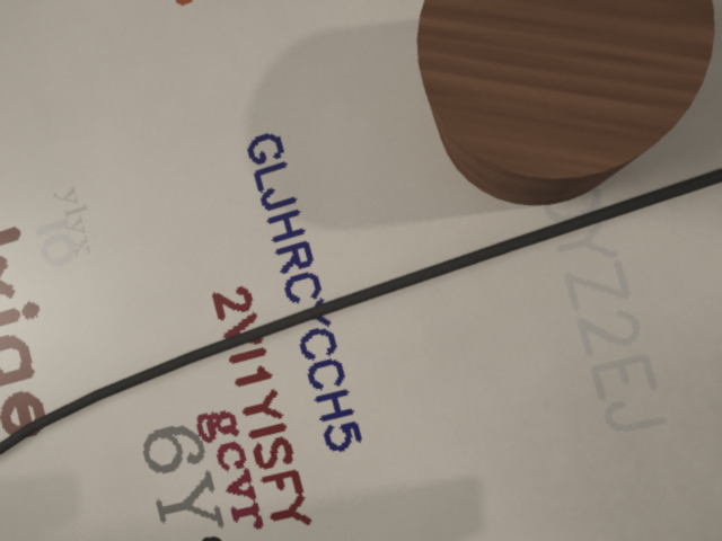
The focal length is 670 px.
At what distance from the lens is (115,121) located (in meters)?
0.180

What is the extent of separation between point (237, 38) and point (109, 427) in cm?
10.9

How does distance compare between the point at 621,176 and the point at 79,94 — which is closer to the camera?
the point at 621,176

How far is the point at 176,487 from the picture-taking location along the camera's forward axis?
0.177m

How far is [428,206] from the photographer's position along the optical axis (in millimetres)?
165

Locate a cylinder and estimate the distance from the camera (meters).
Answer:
[558, 87], 0.112 meters

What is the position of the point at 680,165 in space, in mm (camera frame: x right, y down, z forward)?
(74, -24, 154)

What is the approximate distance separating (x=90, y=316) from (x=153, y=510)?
5.5 centimetres

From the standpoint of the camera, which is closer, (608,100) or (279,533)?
(608,100)

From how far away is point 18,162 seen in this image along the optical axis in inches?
7.30

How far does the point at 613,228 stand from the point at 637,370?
0.034 m

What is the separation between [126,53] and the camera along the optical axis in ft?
0.589

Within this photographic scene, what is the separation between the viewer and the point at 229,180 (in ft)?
0.571

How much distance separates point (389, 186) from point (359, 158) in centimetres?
1.1

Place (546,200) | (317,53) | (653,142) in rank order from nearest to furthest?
1. (653,142)
2. (546,200)
3. (317,53)

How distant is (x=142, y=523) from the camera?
0.179 meters

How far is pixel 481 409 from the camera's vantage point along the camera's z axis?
0.162 meters

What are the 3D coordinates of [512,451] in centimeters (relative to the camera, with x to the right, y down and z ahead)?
(3.7, 4.4, 16.1)
